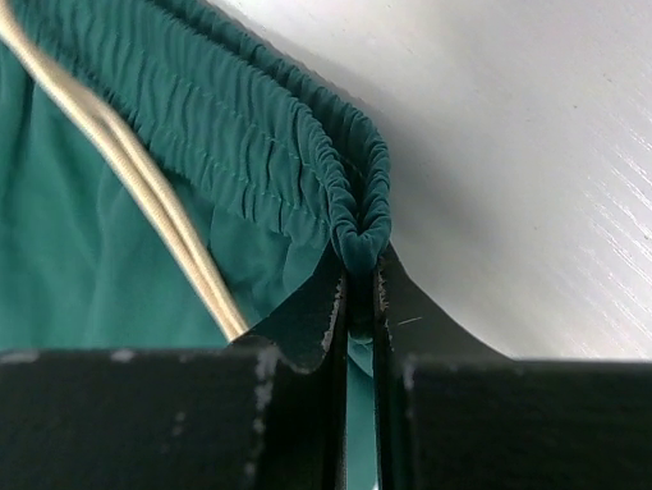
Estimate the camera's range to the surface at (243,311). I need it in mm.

The depth of the surface at (243,311) is 196 mm.

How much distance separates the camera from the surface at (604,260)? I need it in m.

The z-distance from the camera to the surface at (604,260) is 0.134 m.

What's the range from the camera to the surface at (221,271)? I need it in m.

Measured from the camera, the surface at (221,271) is 0.196 m away.

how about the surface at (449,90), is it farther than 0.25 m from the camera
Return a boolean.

false

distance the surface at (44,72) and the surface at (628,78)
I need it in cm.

The surface at (44,72) and the surface at (628,78) are 21.7 cm apart.

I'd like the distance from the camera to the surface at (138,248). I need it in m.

In this image, the depth of the surface at (138,248) is roughly 0.220 m.

